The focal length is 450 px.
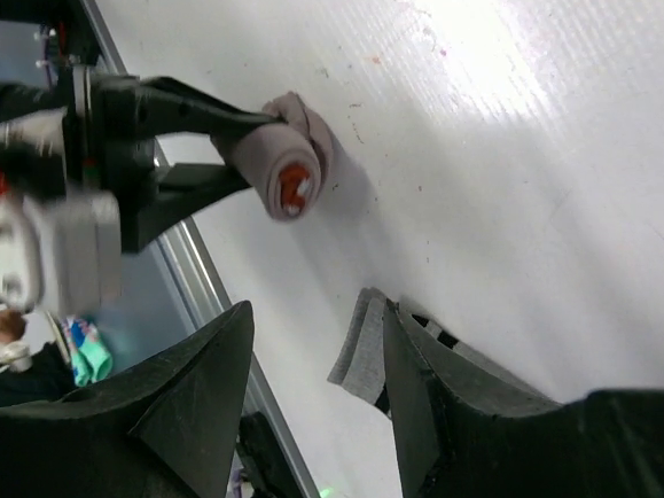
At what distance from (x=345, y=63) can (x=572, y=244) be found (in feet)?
0.512

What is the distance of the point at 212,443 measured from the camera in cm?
10.1

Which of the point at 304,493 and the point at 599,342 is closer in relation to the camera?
the point at 599,342

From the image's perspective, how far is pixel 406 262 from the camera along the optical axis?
0.858 ft

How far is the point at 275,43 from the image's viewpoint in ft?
0.965

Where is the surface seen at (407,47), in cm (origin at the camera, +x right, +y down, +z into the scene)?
(3.8, -10.2, 23.0)

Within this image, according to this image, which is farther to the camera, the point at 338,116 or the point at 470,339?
the point at 338,116

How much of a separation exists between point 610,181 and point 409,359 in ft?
0.449

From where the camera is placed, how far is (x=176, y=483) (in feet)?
0.256

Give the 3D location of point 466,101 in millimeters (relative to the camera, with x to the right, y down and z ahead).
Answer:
(64, -70, 215)

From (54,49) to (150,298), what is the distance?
326 millimetres

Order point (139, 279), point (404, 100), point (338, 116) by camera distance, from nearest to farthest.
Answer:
point (404, 100) < point (338, 116) < point (139, 279)

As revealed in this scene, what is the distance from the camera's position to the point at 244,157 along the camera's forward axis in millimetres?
252

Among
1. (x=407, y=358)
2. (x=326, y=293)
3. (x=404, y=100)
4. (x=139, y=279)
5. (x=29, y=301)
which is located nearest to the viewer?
(x=407, y=358)

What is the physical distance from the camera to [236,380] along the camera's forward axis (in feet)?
0.407

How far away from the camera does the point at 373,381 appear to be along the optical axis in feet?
0.928

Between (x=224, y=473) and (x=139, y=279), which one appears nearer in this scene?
(x=224, y=473)

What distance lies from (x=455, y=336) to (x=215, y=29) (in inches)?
10.91

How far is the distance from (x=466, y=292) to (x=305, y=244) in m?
0.124

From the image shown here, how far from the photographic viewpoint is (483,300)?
232mm

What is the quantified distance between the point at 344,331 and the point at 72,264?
0.652 ft

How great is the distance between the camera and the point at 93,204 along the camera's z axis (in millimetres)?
149

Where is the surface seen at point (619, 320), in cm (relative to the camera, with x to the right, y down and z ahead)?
(12.2, 3.0, 18.9)
